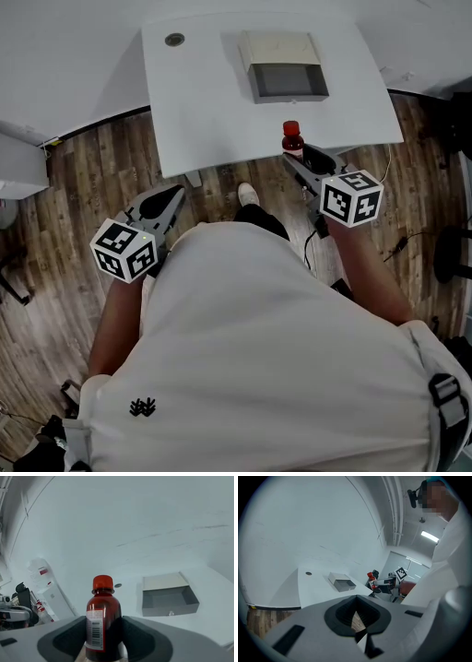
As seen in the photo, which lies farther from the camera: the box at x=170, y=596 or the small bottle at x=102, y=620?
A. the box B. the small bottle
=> A
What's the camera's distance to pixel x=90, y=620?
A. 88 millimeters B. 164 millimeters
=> A
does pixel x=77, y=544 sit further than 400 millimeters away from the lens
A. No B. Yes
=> B
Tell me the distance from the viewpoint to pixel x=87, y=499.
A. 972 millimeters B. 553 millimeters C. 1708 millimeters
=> B
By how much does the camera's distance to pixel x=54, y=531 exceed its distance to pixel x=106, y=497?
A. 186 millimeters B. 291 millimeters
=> A
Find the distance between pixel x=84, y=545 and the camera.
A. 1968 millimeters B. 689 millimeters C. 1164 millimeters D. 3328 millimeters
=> B
